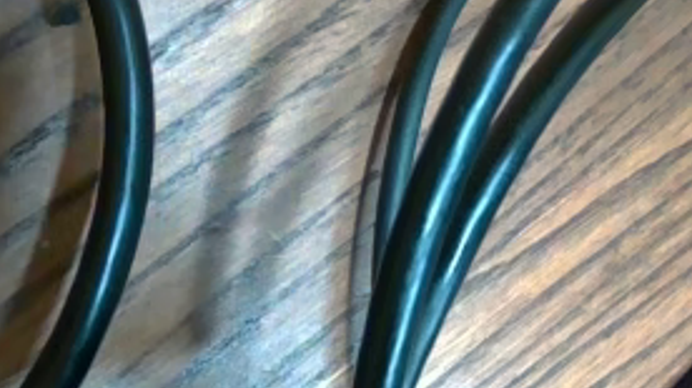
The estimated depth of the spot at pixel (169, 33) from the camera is 10 cm.
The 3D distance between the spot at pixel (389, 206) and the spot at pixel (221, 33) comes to 3 cm.
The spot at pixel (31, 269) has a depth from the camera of 10 cm.
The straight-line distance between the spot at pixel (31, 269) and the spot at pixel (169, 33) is 3 cm.
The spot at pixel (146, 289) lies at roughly 11 cm from the camera.
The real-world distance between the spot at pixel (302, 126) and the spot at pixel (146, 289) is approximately 3 cm.
